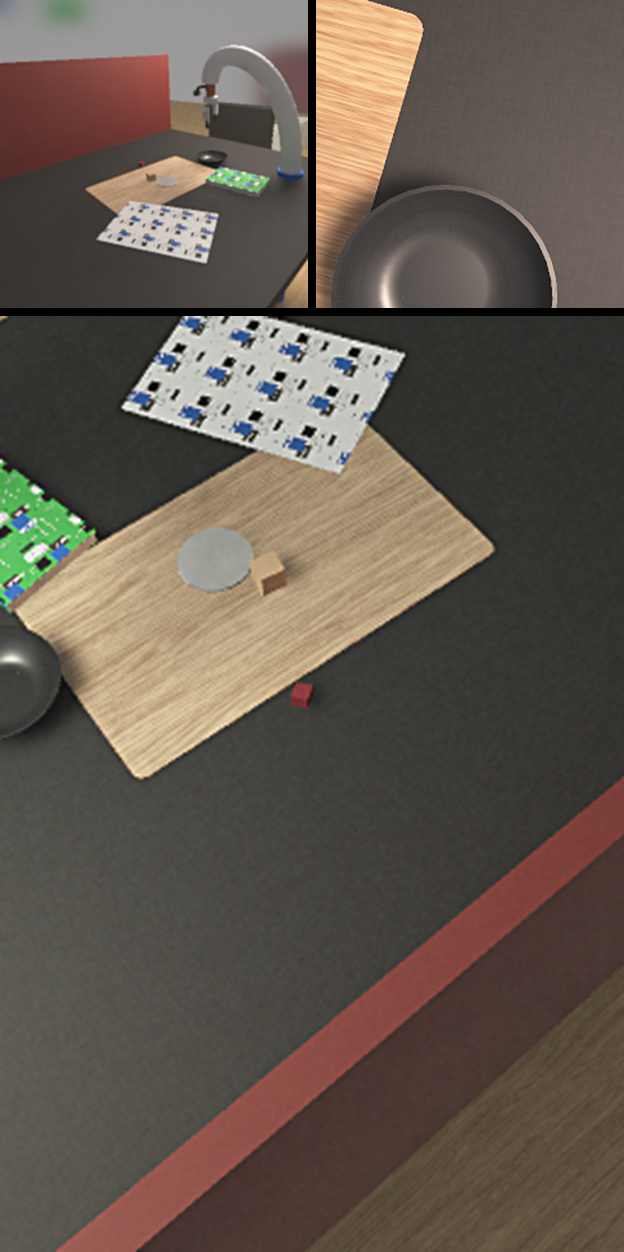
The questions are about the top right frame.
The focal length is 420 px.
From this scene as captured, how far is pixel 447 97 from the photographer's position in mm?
297

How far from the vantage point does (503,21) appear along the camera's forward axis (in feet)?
1.00

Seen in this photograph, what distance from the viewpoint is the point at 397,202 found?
0.846ft

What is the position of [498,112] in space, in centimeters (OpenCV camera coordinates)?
(2.0, -2.9, 30.0)

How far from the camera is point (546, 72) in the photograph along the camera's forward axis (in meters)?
0.30

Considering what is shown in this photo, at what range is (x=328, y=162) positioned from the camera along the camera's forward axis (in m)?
0.28

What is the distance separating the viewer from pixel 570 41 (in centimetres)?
30.8

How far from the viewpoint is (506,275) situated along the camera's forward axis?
284mm

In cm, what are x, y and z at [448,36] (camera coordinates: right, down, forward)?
(-1.6, -8.2, 30.1)

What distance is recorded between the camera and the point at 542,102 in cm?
30.3

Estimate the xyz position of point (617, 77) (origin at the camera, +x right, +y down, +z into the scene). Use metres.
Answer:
(0.103, -0.053, 0.309)

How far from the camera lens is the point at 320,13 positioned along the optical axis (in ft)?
0.96
